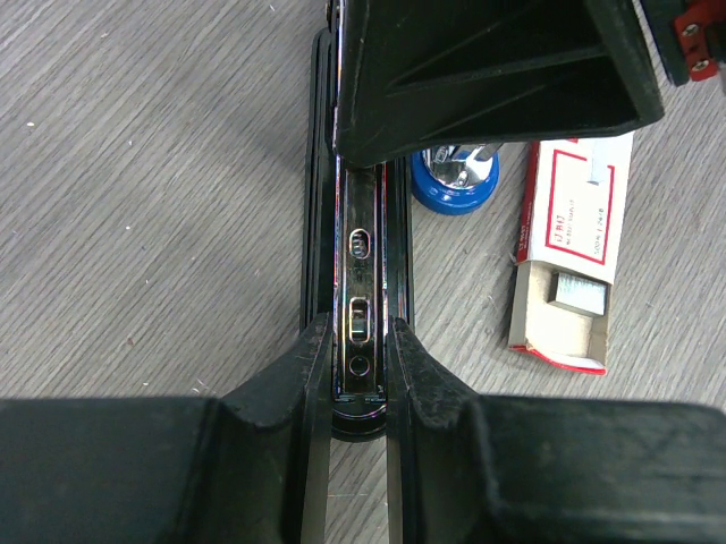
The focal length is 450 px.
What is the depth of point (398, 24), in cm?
8.5
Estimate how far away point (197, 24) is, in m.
0.177
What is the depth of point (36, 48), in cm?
16.7
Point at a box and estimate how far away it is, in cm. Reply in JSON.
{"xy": [573, 210], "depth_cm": 17.0}
